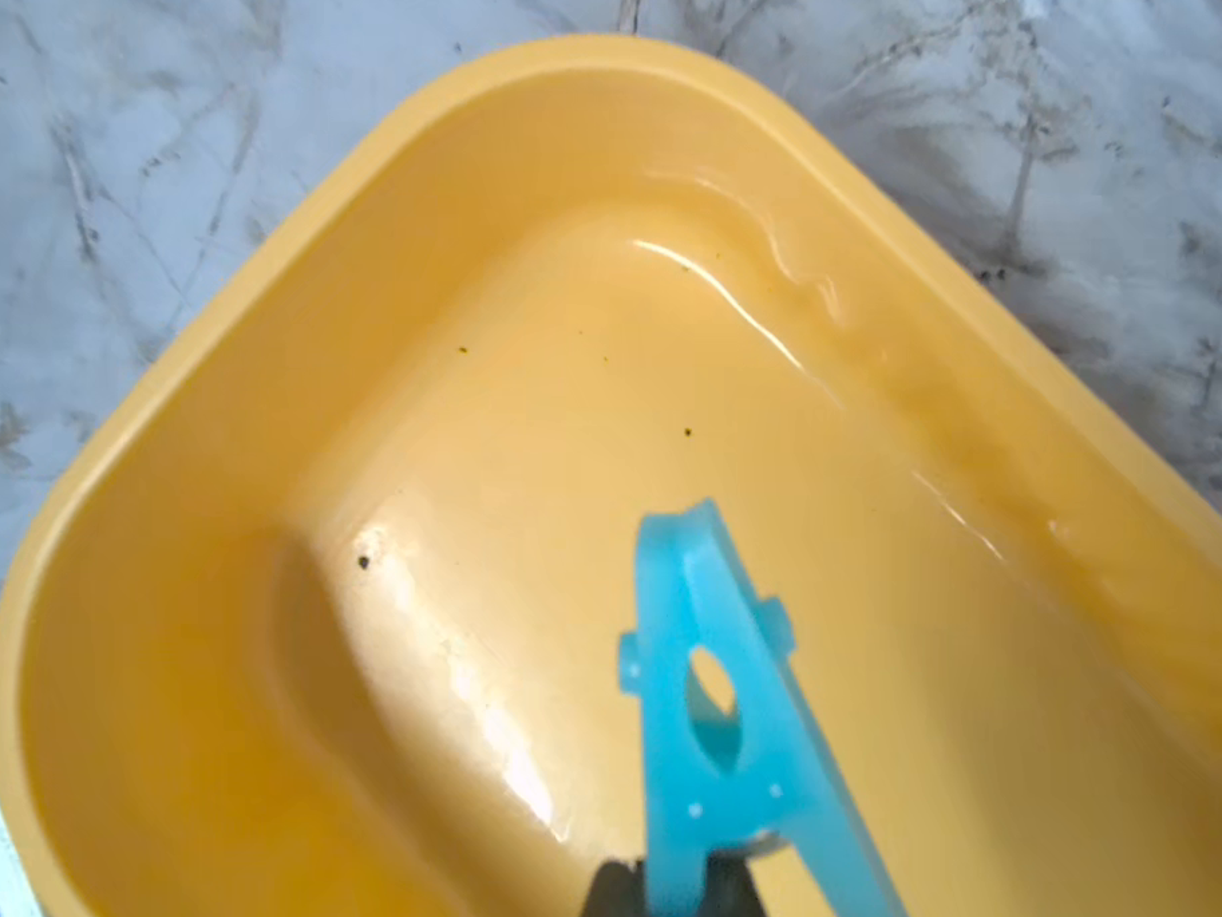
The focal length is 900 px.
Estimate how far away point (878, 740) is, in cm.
19.8
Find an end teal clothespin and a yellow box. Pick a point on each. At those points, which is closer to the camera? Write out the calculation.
End teal clothespin: pixel (743, 781), depth ≈ 8.8 cm
Yellow box: pixel (592, 307), depth ≈ 20.5 cm
Comparison: 8.8 < 20.5
Closer to the camera: end teal clothespin
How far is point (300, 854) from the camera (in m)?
0.18
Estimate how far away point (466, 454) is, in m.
0.20
